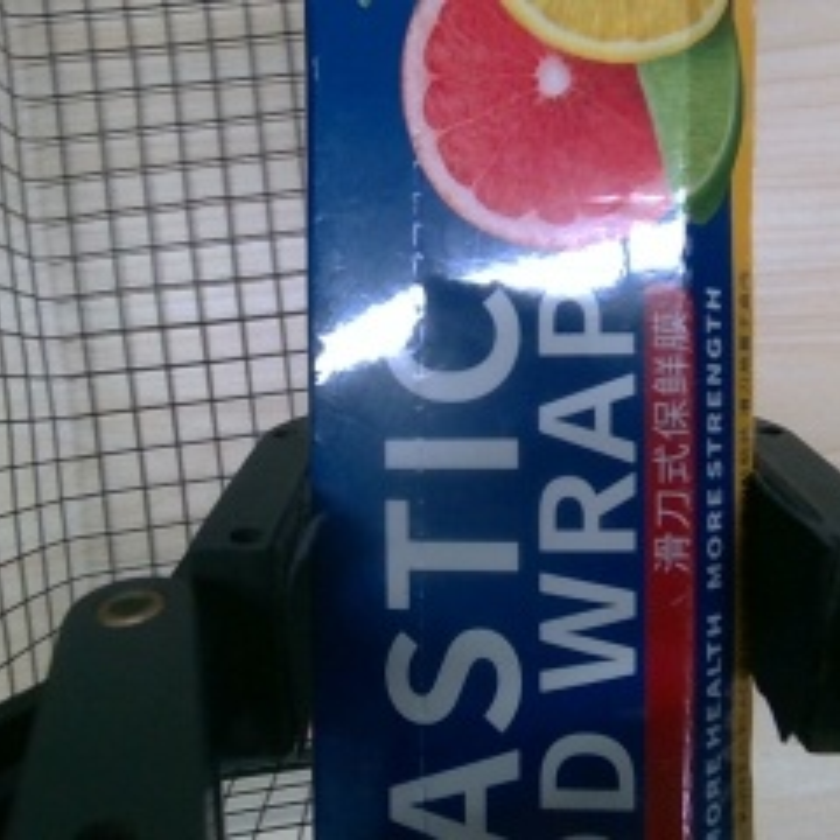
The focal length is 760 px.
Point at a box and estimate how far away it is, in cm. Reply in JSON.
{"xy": [533, 131], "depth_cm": 7.9}
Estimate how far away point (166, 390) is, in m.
0.25
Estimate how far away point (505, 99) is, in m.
0.08
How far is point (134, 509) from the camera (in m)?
0.25
